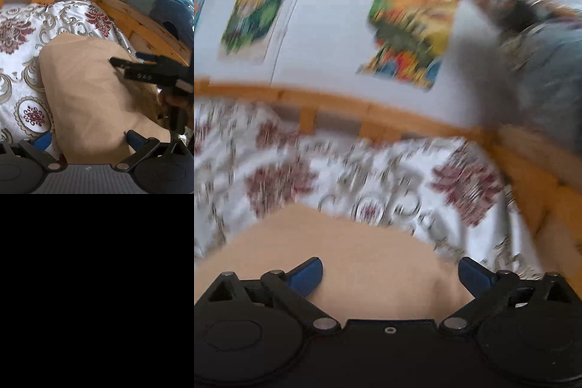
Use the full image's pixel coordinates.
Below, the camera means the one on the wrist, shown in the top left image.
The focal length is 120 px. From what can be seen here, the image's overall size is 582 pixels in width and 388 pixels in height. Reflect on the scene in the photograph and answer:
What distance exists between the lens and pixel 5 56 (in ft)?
0.68

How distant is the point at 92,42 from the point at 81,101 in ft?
0.45

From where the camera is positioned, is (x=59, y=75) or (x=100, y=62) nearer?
(x=59, y=75)

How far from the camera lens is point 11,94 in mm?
164

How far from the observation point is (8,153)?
58mm

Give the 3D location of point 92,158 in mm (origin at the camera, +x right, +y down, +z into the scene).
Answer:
(-4, 69, 120)

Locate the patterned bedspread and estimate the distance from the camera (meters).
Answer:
(0, 65), 0.187 meters

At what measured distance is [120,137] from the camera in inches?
5.19

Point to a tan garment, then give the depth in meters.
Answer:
(90,89), 0.155 meters

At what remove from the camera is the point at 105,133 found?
0.426 ft

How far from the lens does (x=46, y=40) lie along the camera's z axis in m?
0.32

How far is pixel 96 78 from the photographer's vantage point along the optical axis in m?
0.17

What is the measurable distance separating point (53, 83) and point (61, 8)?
0.45m

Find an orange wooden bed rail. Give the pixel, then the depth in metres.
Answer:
(142, 31), 0.454 metres

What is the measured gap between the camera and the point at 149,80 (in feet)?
0.54

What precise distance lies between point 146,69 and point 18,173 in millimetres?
182

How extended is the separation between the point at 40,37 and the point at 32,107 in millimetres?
249

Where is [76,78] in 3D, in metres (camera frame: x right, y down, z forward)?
(-0.028, -0.026, 0.159)

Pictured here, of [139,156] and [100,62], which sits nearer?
[139,156]

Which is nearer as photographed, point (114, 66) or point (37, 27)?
point (114, 66)
